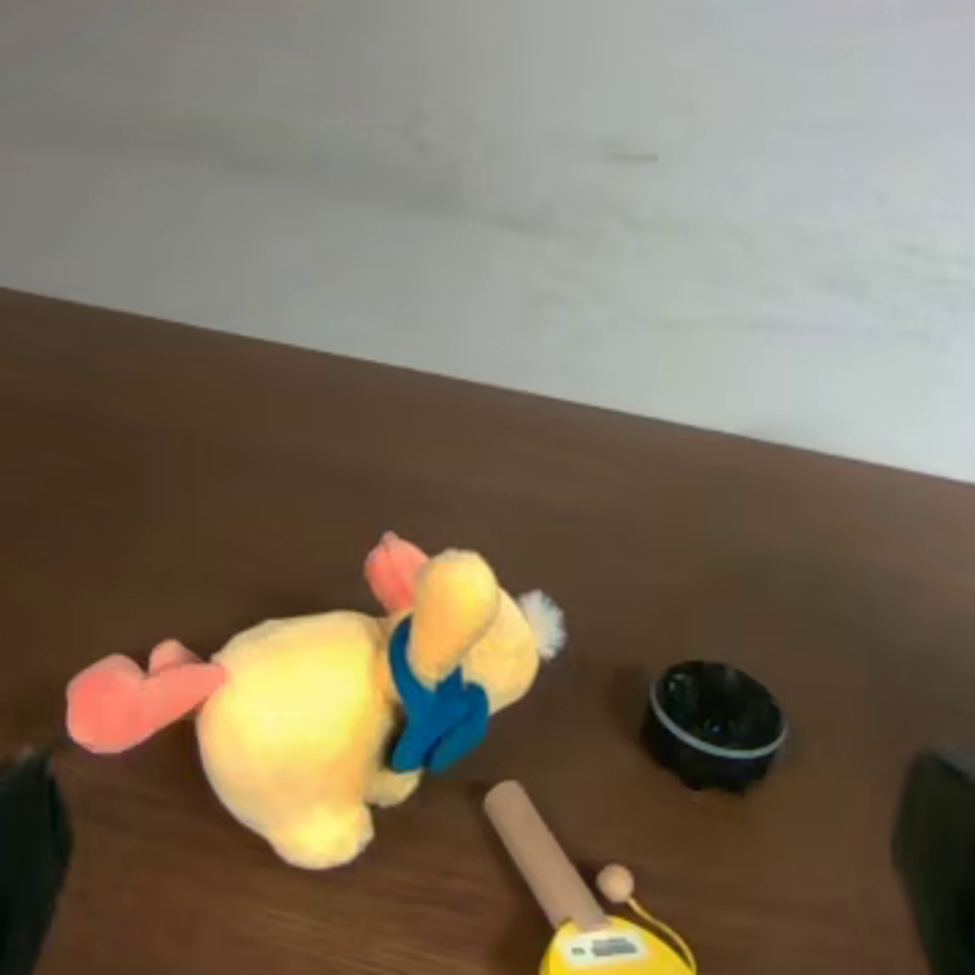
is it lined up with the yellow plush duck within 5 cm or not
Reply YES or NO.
NO
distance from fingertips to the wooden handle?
20.1 cm
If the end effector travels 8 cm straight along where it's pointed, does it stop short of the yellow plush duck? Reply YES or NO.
YES
